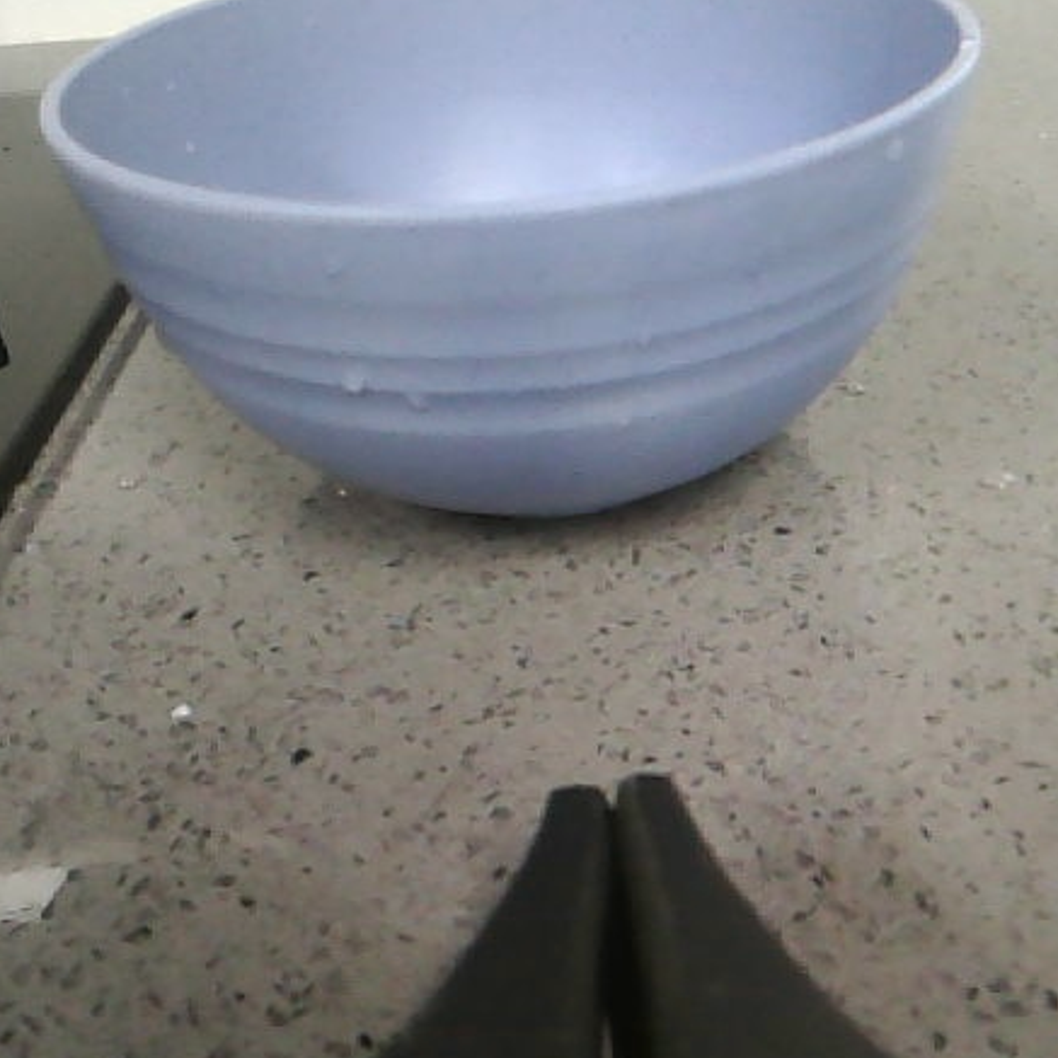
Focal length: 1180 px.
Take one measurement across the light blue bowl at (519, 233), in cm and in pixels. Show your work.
True span ≈ 11.9 cm
Edge pixels: (110, 254), (911, 254)
Apparent span = 911 − 110 = 801 px
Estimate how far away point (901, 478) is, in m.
0.225
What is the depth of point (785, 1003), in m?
0.076
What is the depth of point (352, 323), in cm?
15.7
